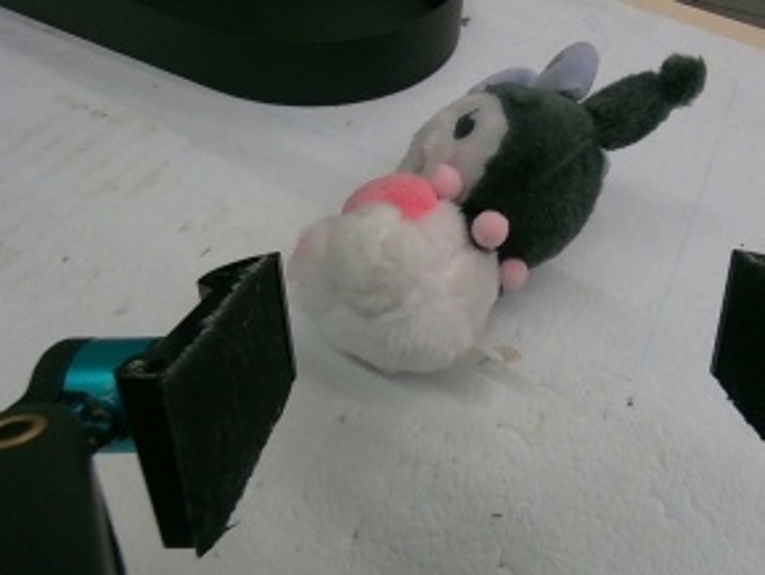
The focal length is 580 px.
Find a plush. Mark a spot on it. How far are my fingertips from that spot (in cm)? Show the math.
Where the fingertips would meet: at (502, 351), depth ≈ 11.2 cm
Plush: at (443, 231), depth ≈ 15.1 cm
Ahead = object depth − fingertip depth = 15.1 − 11.2 = 3.9 cm
Right of the fingertips ≈ -1.2 cm
Down from the fingertips ≈ -2.9 cm
Total distance = √(ahead² + right² + down²) = √(3.9² + (-1.2)² + (-2.9)²) = 5.0 cm
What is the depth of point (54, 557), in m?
0.050
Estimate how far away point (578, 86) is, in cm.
17.8
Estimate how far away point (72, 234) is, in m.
0.197
